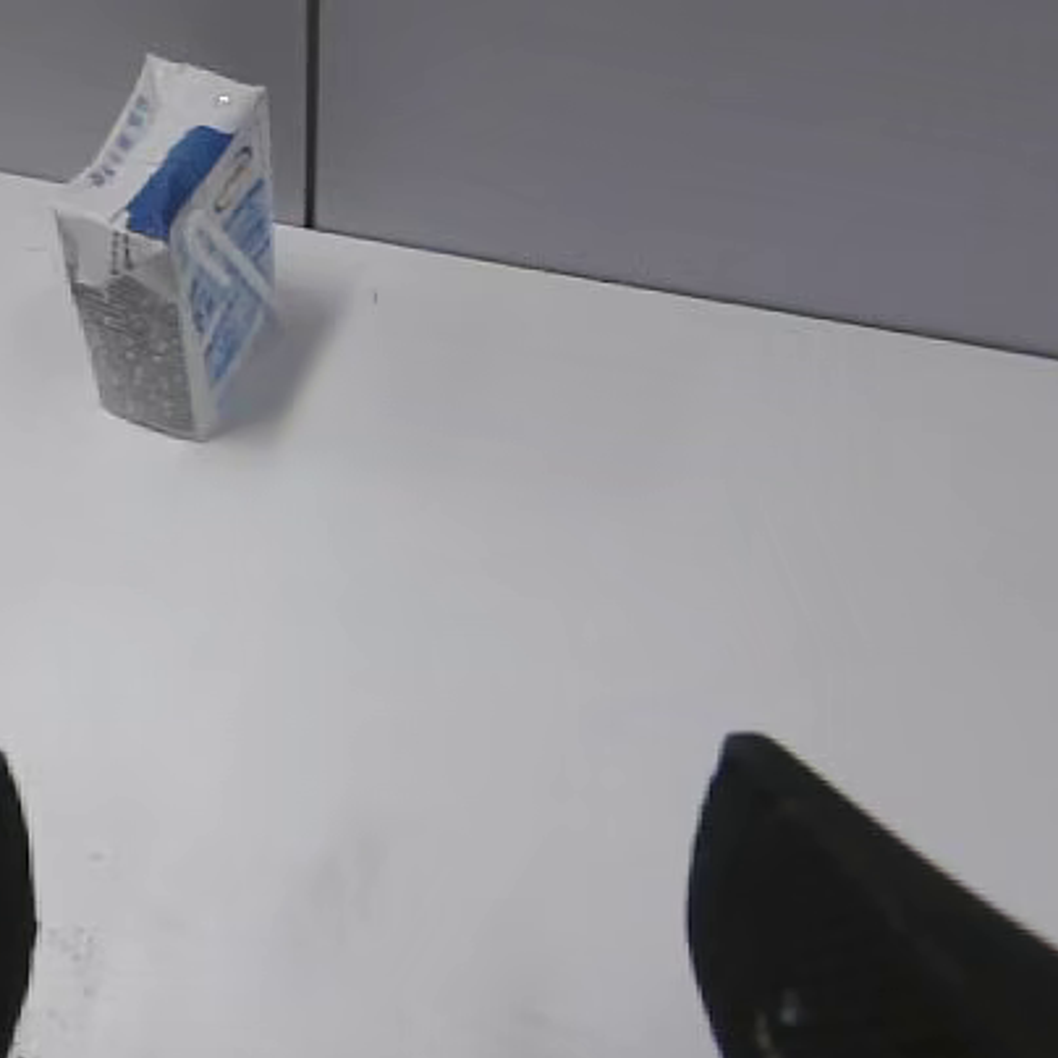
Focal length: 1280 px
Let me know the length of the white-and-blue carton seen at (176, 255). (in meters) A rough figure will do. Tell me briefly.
Somewhere around 0.12m.
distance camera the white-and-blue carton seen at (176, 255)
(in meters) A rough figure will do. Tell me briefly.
0.35m, roughly.
